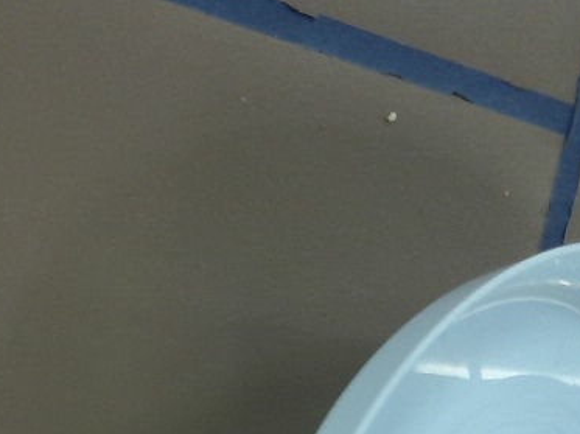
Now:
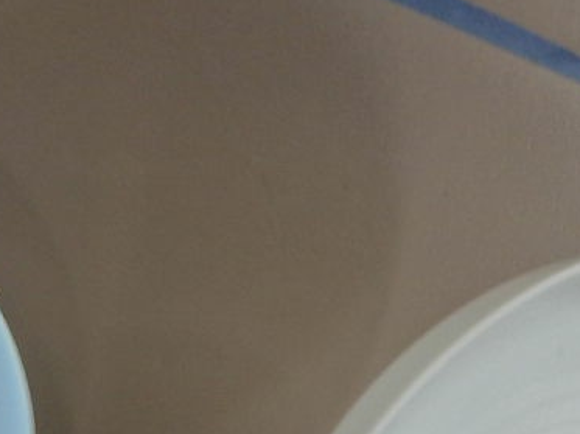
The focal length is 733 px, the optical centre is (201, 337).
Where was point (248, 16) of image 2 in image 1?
out of view
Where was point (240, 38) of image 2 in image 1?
out of view
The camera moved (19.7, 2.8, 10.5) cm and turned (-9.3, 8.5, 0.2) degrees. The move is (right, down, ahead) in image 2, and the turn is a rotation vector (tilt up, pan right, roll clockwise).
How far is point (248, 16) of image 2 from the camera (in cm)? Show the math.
In image 1: out of view, so can't triangulate
Depth ~ 21.0 cm
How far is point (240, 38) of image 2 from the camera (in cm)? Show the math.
In image 1: out of view, so can't triangulate
Depth ~ 21.1 cm
